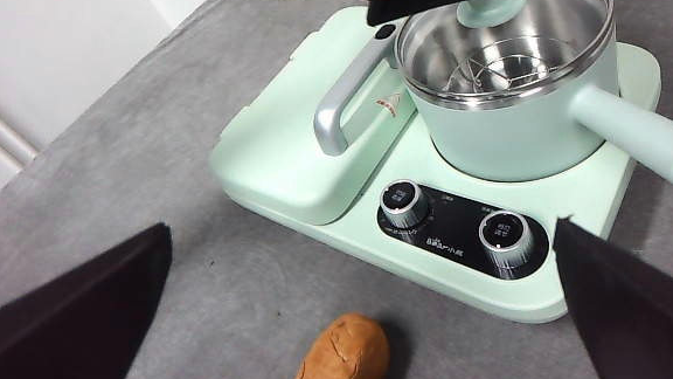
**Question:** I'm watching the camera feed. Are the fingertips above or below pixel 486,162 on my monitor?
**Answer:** below

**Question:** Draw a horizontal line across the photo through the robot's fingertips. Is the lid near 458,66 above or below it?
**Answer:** above

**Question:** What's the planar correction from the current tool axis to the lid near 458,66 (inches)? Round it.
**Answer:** right: 3 inches; down: 2 inches

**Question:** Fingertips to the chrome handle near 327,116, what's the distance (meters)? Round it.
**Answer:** 0.31 meters

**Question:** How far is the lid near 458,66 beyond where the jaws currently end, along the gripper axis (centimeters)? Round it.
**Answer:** 32 centimeters

